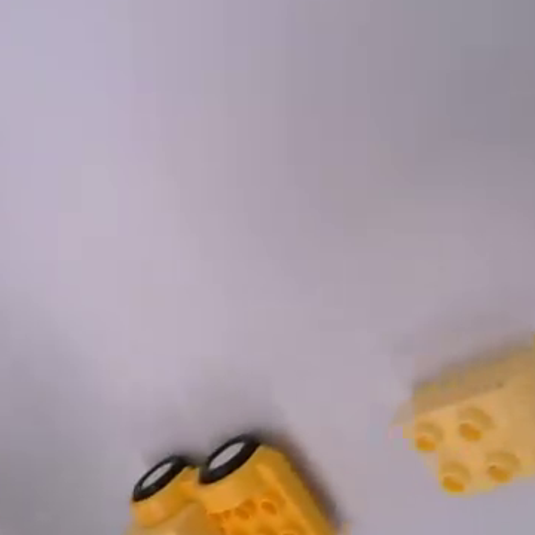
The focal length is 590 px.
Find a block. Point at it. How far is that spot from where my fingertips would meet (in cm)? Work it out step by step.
Where the fingertips would meet: pixel (278, 504), depth ≈ 9.5 cm
Block: pixel (501, 418), depth ≈ 16.7 cm
Forward = object depth − fingertip depth = 16.7 − 9.5 = 7.2 cm
Right of the fingertips ≈ 6.5 cm
Down from the fingertips ≈ 0.2 cm
Total distance = √(forward² + right² + down²) = √(7.2² + 6.5² + 0.2²) = 9.7 cm
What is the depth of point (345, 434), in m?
0.224
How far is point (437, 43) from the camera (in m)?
0.152
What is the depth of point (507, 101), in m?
0.150
